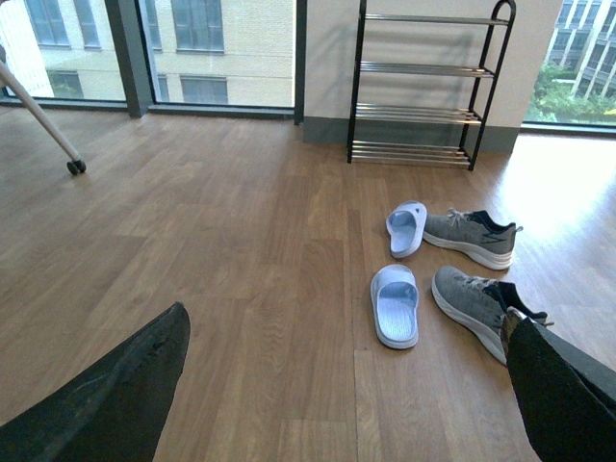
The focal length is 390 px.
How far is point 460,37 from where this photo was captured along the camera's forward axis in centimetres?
140.0

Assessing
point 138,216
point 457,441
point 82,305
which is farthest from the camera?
point 138,216

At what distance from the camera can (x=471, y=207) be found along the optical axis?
3.972 ft

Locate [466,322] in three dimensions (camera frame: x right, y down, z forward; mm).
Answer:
(319, 174, 770)

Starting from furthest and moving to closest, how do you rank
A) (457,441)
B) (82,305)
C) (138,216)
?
(138,216)
(82,305)
(457,441)

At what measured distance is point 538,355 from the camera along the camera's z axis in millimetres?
83

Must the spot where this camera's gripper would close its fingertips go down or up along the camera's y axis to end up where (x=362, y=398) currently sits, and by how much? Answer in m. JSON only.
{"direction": "down", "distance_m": 0.252}

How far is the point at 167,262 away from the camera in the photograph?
3.128 ft

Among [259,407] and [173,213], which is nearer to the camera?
[259,407]

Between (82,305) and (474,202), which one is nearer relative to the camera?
(82,305)

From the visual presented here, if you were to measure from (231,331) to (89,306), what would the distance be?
12.67 inches

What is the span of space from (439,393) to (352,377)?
14.9cm

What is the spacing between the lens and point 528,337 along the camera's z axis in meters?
0.087

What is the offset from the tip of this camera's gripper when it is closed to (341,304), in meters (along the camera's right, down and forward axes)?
(0.063, 0.126, 0.728)

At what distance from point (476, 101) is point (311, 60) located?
2.239ft

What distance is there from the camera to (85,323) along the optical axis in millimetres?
767

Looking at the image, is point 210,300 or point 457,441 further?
point 210,300

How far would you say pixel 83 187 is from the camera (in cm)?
131.1

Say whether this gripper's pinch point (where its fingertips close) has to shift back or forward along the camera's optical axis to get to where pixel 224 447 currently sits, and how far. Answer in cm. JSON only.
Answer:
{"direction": "forward", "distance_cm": 46.7}

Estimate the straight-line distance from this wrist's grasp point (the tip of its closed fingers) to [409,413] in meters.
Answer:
0.605

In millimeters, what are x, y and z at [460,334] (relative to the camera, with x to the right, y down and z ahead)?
(306, 196, 765)

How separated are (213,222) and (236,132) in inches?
32.44

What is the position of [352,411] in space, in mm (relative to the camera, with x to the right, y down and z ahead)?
(73, 285, 623)

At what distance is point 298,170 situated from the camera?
142.0 cm

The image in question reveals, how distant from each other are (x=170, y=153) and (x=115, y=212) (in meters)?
0.484

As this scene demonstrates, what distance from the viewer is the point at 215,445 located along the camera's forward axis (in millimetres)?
571

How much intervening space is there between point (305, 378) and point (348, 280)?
0.933ft
